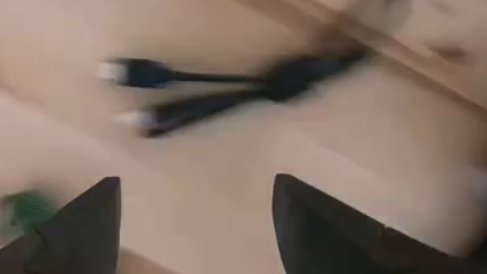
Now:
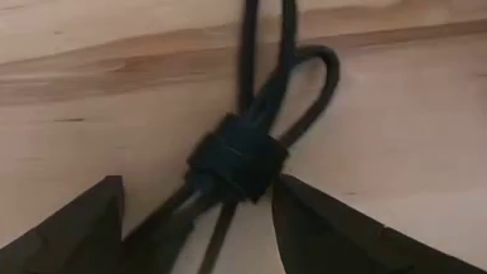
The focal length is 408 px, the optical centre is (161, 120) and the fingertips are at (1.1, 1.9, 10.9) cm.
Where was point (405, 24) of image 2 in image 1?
[421, 70]
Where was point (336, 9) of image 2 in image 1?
[392, 38]
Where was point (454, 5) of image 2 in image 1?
[453, 78]
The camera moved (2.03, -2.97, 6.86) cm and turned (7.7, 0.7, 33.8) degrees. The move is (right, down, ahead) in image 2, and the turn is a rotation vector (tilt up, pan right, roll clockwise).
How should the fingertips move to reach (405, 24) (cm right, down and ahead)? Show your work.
Match in image 1: (421, 70)
Lens distortion: small
Without the rotation = (421, 70) rotated by (-7.7, -0.7, -33.8) degrees = (353, -7)
Shift in x = 353 - 405 = -52 px
Pixels from centre = 353 - 161 = 192 px
Depth = (focal length * move right - pixels from centre * move ahead) / shift = (408 * 2.03 - 192 * 6.86) / (-52) = (828.24 - 1317.12) / (-52) = -488.88 / (-52) = 9.4 cm
Right of the camera = (x - centre x) * depth / focal length = (405 - 161) * 9.4 / 408 = 5.6 cm
Down from the camera = (y - centre y) * depth / focal length = (24 - 120) * 9.4 / 408 = -2.2 cm
From the fingertips = (right, down, depth) - fingertips = (5.6, -2.2, 9.4) - (1.1, 1.9, 10.9) = (4.5, -4.1, -1.5) cm
Is that point where the fingertips would close? no
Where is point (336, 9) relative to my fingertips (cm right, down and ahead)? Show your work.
Match in image 1: (392, 38)
Lens distortion: small, but there's too little parallax to triangulate reliably
Estimated depth ~ 9.7 cm
Right of the camera = (x - centre x) * depth / focal length = (336 - 161) * 9.7 / 408 = 4.2 cm
Down from the camera = (y - centre y) * depth / focal length = (9 - 120) * 9.7 / 408 = -2.6 cm
From the fingertips = (right, down, depth) - fingertips = (4.2, -2.6, 9.7) - (1.1, 1.9, 10.9) = (3.1, -4.5, -1.2) cm
Is that point where the fingertips would close? no
